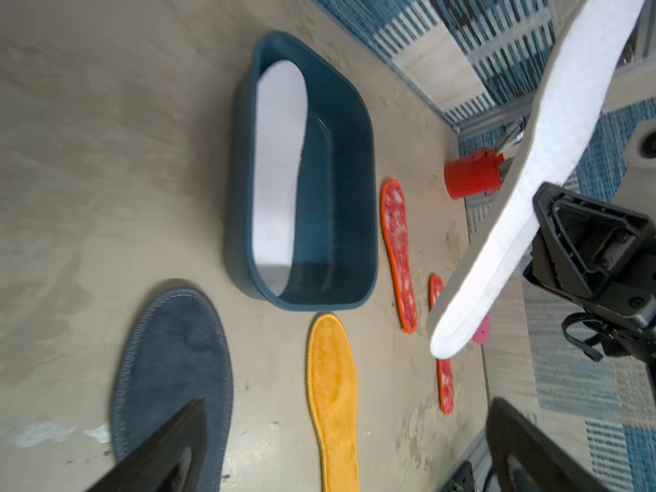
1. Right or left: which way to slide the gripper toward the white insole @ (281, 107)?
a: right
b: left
b: left
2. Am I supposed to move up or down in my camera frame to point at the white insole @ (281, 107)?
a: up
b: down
a: up
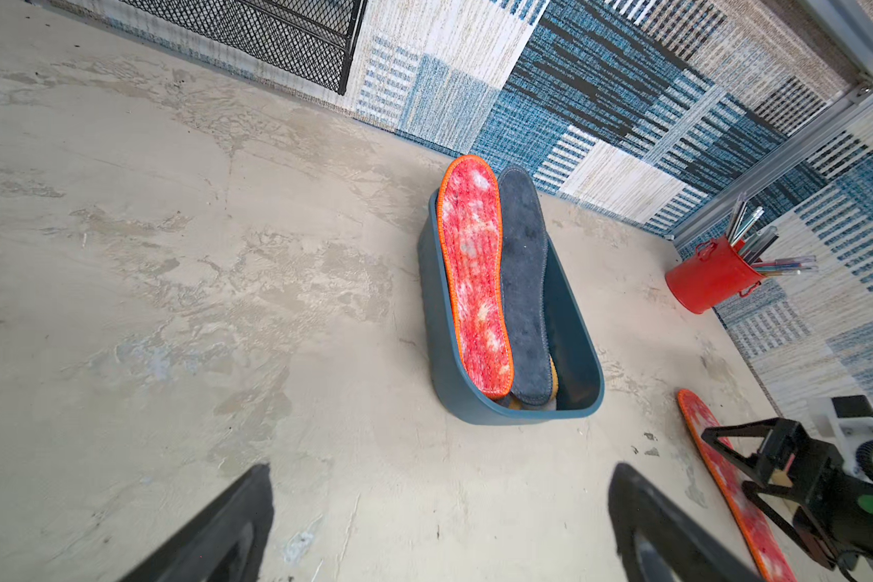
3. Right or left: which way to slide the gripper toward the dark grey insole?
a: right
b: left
a: right
